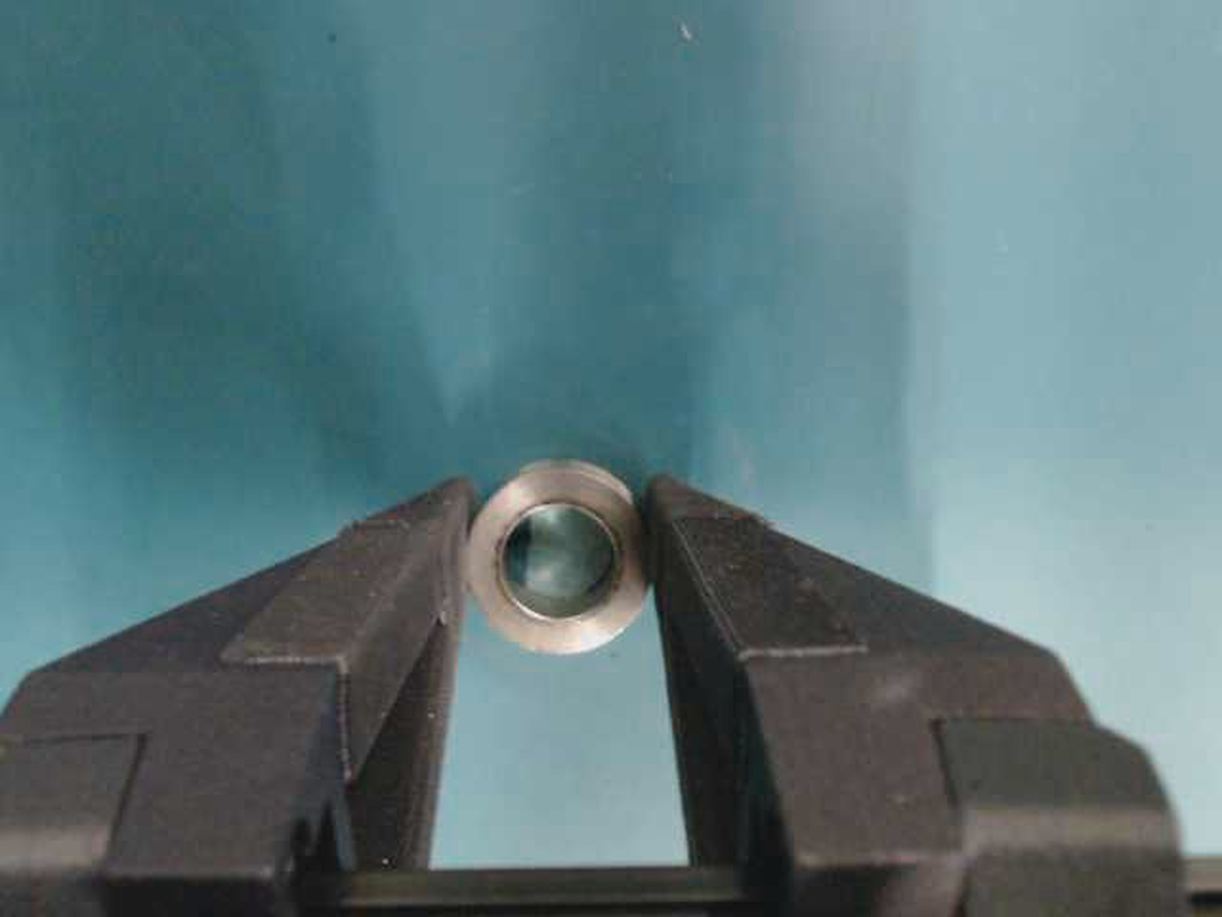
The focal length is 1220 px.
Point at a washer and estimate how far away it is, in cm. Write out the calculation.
Location: (556, 629)
Opposite edges: (545, 460), (562, 654)
Apparent size = √((562 − 545)² + (654 − 460)²) = 195 px
Physical size ≈ 2.8 cm
Distance from the camera = focal length × physical size / apparent size = 1220 × 2.8 / 195 = 17.5 cm
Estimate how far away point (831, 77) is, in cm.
15.0
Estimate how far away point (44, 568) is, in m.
0.156
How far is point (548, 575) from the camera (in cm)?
17.3
